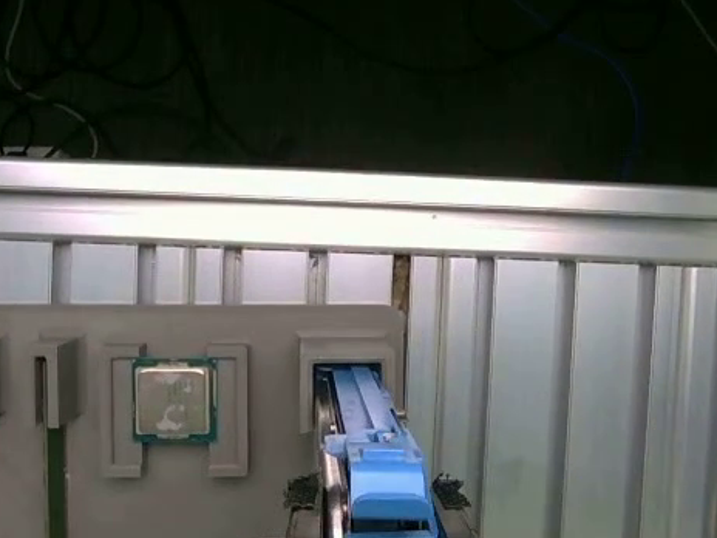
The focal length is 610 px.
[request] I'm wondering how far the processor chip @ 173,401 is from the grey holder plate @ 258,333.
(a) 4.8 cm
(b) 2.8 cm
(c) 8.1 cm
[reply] (a) 4.8 cm
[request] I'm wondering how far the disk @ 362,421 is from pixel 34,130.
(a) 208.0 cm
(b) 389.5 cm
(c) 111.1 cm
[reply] (c) 111.1 cm
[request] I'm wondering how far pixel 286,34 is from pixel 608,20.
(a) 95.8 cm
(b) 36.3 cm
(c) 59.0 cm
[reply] (c) 59.0 cm
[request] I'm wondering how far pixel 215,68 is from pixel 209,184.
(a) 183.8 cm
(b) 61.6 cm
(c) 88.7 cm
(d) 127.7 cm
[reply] (c) 88.7 cm
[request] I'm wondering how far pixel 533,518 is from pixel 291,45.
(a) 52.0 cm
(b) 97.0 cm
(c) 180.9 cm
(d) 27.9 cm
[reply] (b) 97.0 cm
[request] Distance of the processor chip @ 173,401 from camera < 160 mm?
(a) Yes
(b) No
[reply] (b) No
